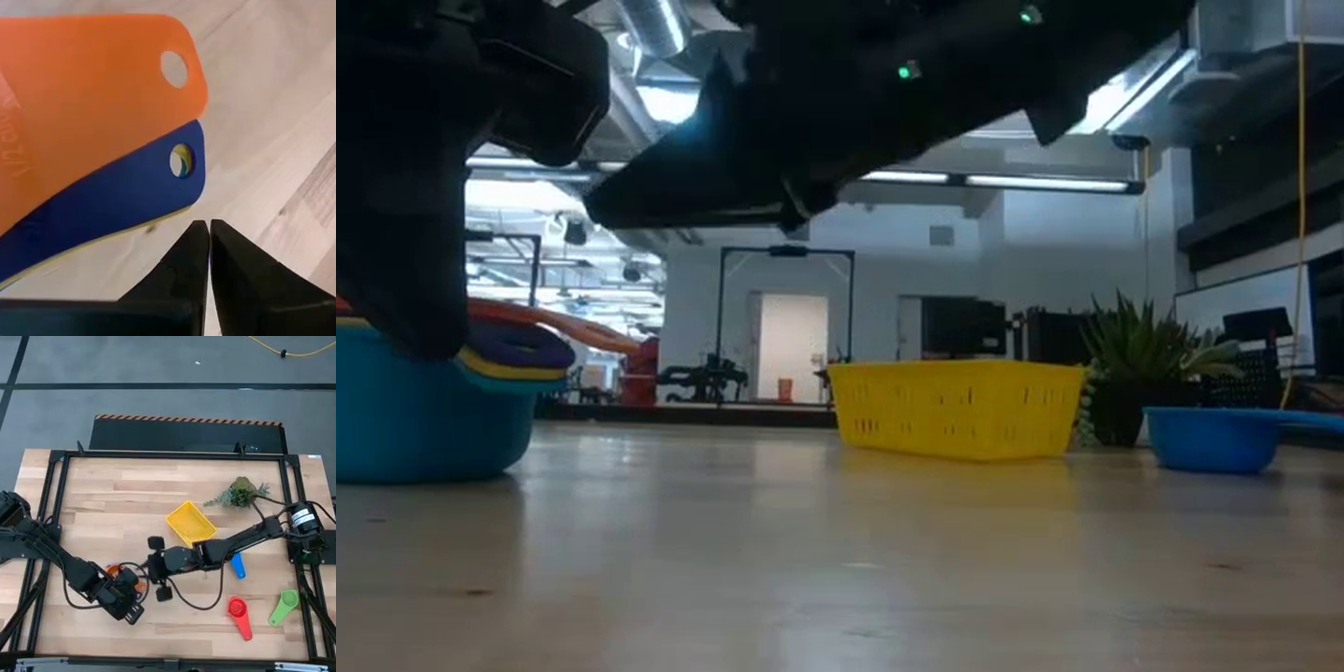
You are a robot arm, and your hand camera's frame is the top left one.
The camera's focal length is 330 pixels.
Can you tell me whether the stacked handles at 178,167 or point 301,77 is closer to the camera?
Looks like the stacked handles at 178,167.
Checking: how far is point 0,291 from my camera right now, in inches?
It's 5.0 inches away.
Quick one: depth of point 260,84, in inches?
I'd say 6.6 inches.
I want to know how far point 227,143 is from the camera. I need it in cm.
16.2 centimetres or so.
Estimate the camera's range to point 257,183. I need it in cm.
The depth is 17.1 centimetres.
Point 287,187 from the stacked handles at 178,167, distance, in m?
Just about 0.071 metres.
